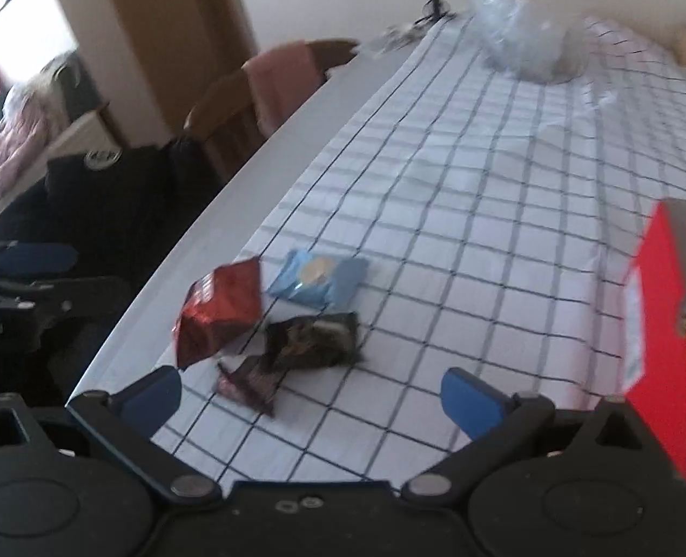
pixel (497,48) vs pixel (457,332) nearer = Pixel (457,332)
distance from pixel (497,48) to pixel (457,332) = 54.1 centimeters
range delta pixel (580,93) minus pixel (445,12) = -23.8 centimeters
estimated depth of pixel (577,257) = 33.9 centimeters
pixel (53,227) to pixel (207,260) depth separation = 17.5 centimeters
